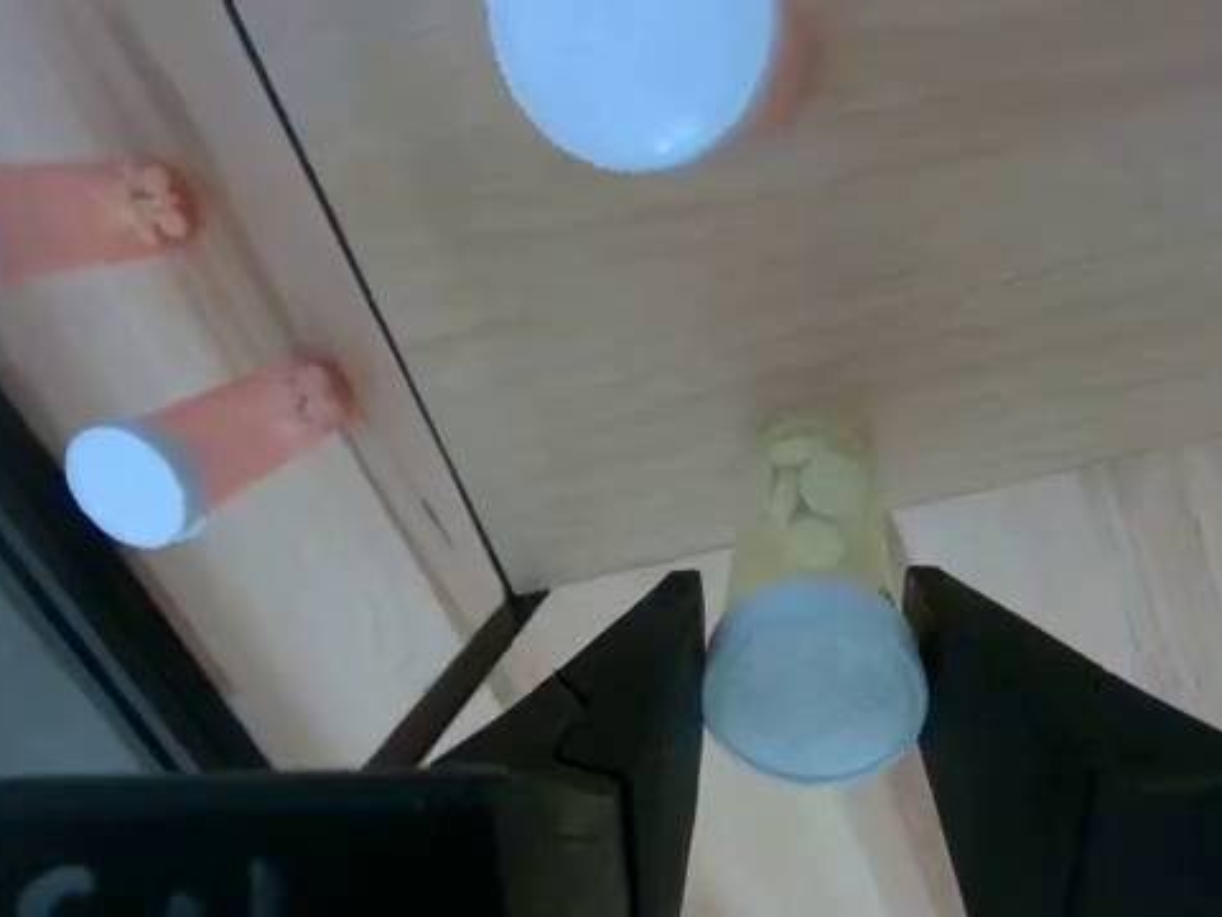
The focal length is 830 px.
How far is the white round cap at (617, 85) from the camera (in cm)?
7.4
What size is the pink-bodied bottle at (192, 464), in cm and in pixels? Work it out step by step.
Actual span ~ 6.3 cm
Endpoints: (80, 503), (353, 410)
Span in pixels = sqrt((353 - 80)**2 + (503 - 410)**2) = 288 px
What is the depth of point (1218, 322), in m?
0.127
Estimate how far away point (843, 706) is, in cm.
8.8
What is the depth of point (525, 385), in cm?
15.2
